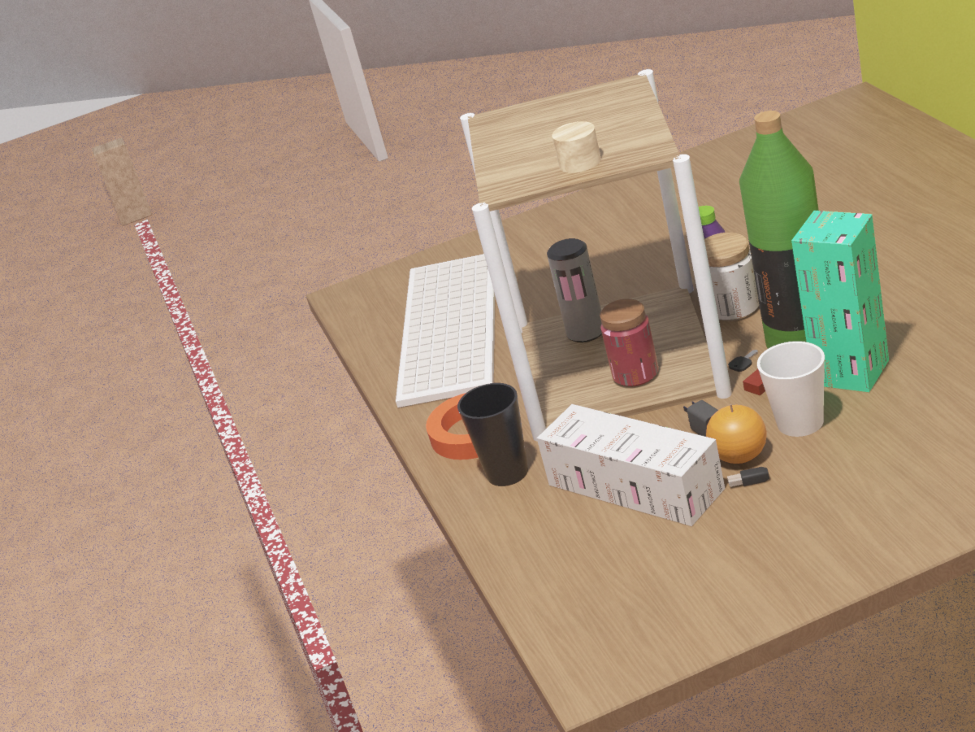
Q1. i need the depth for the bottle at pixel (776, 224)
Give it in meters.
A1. 1.87 metres.

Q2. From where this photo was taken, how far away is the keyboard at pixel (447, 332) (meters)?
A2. 2.19 metres.

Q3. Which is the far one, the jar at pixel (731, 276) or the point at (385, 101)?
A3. The point at (385, 101).

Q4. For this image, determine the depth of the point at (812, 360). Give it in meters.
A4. 1.83 metres.

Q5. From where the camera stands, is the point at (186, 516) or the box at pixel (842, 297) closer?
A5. The box at pixel (842, 297).

